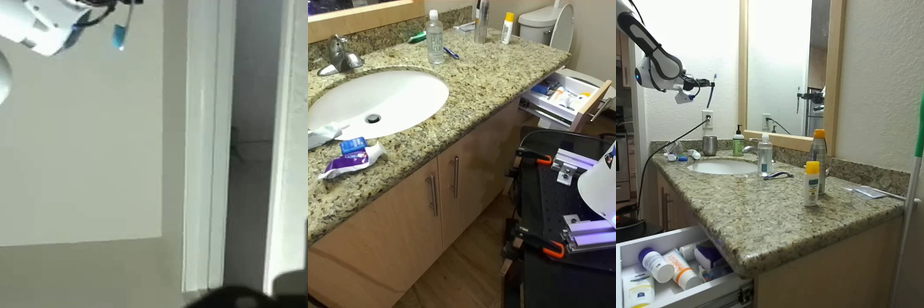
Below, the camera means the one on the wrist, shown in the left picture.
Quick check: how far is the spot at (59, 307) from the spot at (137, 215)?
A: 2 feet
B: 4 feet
A

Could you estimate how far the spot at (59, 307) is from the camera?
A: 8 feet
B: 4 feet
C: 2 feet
A

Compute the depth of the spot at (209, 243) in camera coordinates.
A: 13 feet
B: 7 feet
B

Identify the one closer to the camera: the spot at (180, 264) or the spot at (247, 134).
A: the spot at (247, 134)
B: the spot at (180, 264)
B

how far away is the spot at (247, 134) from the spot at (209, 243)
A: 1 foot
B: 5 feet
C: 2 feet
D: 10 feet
C

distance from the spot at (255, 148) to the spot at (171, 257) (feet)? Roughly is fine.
2 feet

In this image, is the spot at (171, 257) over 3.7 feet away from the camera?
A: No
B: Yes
B

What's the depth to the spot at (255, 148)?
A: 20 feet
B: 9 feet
B

